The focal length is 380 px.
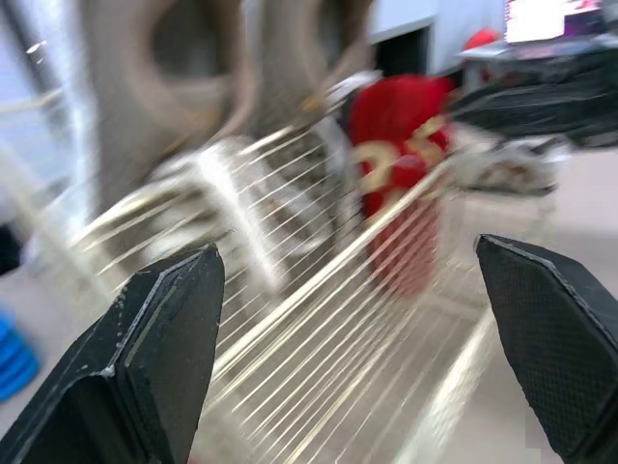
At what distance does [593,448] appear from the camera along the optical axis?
0.201ft

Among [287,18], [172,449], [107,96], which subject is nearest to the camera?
[172,449]

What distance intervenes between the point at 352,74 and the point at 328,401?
0.227 metres

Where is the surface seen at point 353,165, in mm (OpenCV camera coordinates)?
(28, -43, 259)

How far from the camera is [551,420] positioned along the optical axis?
0.232 feet

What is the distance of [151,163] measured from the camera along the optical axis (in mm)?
170

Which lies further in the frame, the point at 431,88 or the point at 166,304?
the point at 431,88

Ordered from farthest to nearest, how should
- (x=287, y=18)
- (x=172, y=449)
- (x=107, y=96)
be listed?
(x=287, y=18) → (x=107, y=96) → (x=172, y=449)

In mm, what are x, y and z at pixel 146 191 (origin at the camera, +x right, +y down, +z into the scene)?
(-77, -17, 176)

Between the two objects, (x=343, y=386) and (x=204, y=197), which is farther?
(x=343, y=386)

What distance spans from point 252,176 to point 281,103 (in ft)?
0.173

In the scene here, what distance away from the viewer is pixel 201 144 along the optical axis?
0.178m

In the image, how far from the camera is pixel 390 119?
0.791 ft

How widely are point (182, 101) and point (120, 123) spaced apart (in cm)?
2.8

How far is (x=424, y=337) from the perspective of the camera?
298 millimetres

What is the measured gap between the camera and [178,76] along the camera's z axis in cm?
17.3

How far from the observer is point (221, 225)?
191 millimetres

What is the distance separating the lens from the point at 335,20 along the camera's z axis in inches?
10.50

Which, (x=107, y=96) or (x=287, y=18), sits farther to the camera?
(x=287, y=18)

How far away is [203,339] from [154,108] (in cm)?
11.7

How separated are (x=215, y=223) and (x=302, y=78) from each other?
3.95 inches

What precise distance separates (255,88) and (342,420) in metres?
0.211

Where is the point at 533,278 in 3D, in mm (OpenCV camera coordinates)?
(44, 10, 75)
